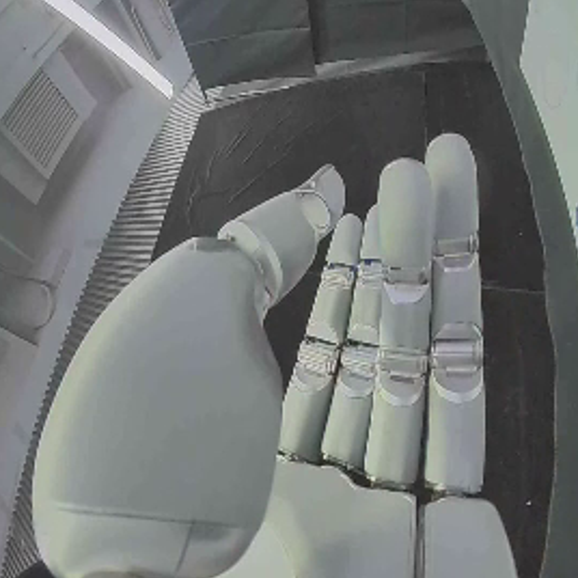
1. Depth of pixel <268, 33> from the viewer? Roughly is fine. Reply in plain English.
The photo places pixel <268, 33> at a depth of 1.1 metres.
2. Which one is closer up, pixel <145, 205> or pixel <106, 193>? Reply in plain English.
In the comparison between pixel <145, 205> and pixel <106, 193>, the closer to the camera is pixel <145, 205>.
3. camera to pixel <18, 443> distance pls
Roughly is fine. Reply in plain English.
The photo places pixel <18, 443> at a depth of 1.0 metres.
